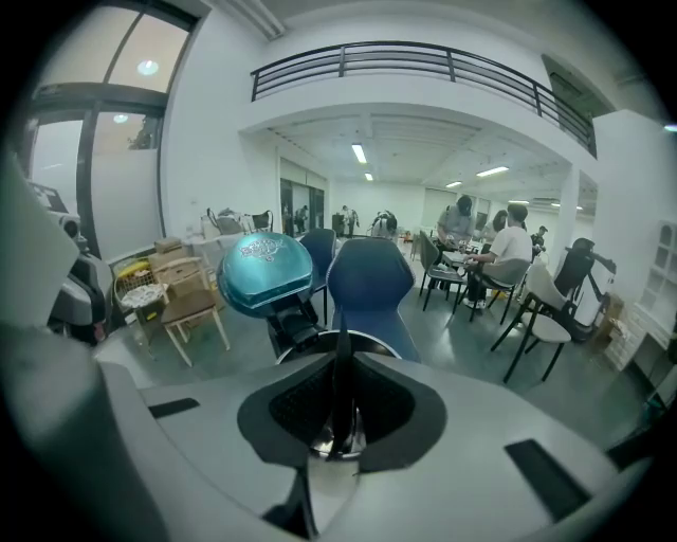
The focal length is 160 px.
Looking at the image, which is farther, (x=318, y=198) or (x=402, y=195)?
(x=318, y=198)

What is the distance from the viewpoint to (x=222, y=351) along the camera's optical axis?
1199 millimetres

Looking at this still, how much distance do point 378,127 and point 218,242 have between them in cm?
366.3

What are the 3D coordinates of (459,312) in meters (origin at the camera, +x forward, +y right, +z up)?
(1.745, 1.529, -0.495)

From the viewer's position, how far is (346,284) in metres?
0.93

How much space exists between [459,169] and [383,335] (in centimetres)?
574.7

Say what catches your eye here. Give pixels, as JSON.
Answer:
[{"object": "lid", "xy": [264, 274]}]

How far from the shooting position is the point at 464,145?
2.42 meters

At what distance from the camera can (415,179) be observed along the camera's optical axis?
202.55 inches

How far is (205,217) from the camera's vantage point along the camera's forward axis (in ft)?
5.16

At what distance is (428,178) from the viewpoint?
4729mm

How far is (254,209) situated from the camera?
9.866 feet

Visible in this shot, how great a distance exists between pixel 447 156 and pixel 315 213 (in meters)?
4.76

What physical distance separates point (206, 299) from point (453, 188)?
7345mm

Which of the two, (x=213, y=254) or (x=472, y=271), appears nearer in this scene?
(x=472, y=271)

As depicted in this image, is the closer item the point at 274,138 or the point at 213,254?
the point at 213,254

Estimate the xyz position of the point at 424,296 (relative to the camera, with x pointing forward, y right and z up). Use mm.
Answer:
(2104, 1194, -321)

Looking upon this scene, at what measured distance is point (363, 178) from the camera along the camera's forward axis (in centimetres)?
520.1
